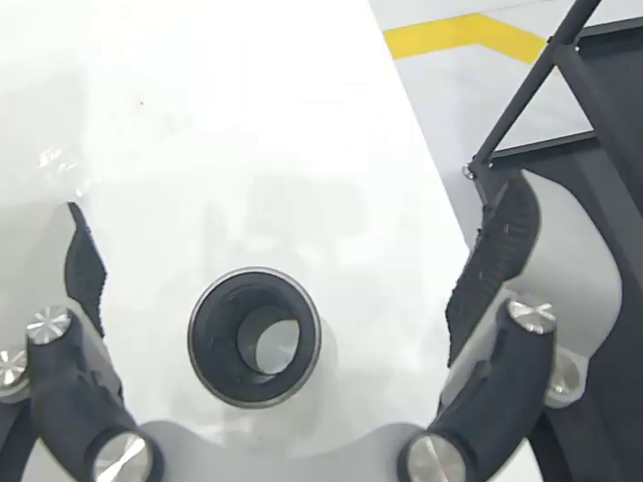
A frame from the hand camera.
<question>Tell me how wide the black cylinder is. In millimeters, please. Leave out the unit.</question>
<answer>49</answer>
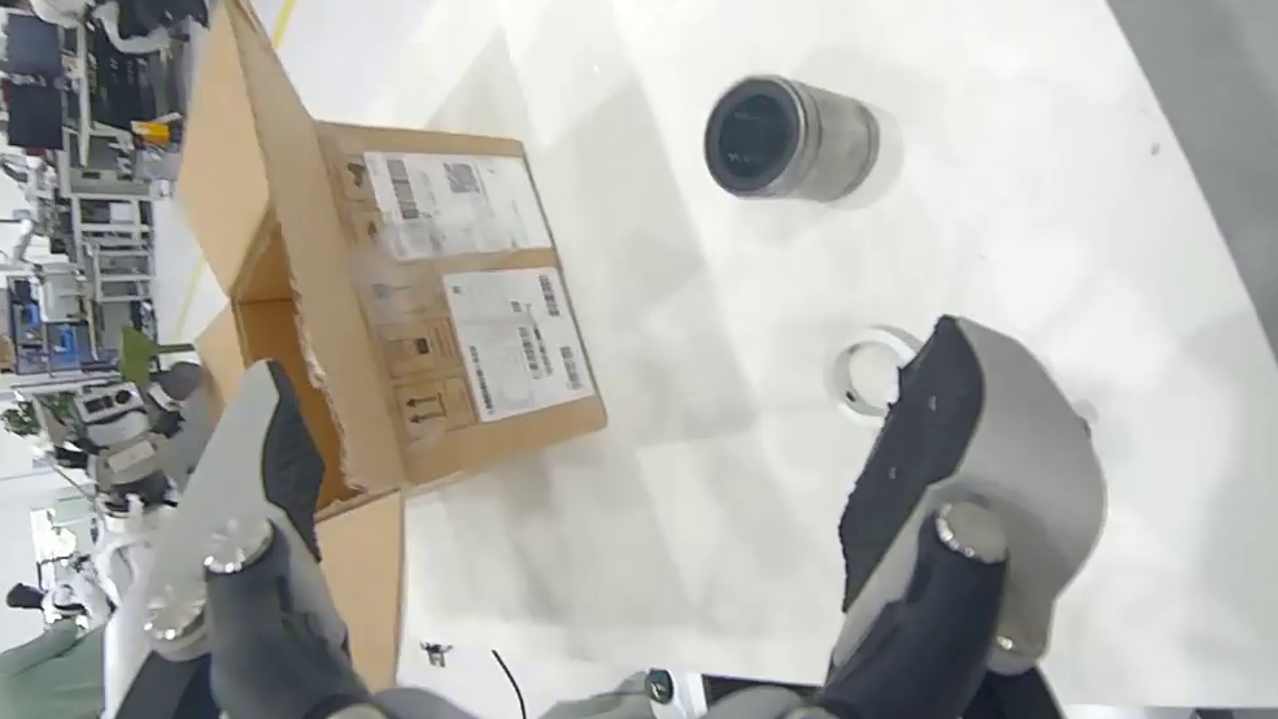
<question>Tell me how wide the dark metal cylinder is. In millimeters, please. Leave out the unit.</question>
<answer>47</answer>
